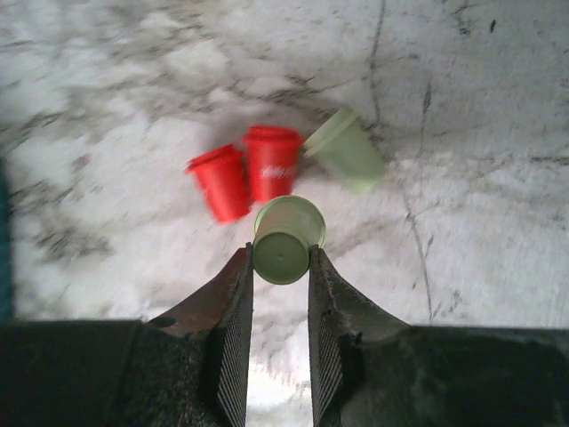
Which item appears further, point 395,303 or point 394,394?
point 395,303

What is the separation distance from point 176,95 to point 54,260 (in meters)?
0.160

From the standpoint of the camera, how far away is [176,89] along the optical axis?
23.2 centimetres

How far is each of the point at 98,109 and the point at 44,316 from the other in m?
0.169

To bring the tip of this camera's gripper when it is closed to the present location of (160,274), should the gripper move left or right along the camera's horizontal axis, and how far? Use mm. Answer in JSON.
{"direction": "left", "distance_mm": 85}

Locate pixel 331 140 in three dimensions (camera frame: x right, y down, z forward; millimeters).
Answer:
(24, -39, 184)

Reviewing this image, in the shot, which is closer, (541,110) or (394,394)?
(394,394)

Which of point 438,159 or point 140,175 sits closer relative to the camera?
point 438,159

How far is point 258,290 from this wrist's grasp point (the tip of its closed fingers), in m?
0.097

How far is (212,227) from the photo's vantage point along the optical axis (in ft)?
0.784

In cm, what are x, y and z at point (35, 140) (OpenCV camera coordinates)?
(-18.7, -5.5, 25.7)

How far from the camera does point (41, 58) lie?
0.812 feet

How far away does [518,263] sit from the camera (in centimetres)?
20.6

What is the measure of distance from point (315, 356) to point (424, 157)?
15.0 cm

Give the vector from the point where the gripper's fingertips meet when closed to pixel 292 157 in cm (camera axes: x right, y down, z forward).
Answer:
(0.9, -5.1, 4.9)

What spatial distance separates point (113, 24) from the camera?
0.234m

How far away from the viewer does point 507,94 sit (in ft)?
0.642

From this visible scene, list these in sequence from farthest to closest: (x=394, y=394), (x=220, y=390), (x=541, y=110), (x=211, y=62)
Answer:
1. (x=211, y=62)
2. (x=541, y=110)
3. (x=220, y=390)
4. (x=394, y=394)

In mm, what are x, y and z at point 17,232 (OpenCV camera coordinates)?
(-211, 13, 270)

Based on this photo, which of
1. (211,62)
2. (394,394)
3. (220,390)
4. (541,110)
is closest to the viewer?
(394,394)

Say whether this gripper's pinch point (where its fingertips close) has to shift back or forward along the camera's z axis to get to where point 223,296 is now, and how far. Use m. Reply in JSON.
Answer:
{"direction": "back", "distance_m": 0.057}

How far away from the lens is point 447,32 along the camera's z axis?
0.647 feet

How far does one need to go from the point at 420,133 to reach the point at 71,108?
0.239 meters

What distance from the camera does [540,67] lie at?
0.191m

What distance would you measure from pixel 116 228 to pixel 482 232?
24.5 centimetres

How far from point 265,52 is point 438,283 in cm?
18.0

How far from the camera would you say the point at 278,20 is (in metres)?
0.214
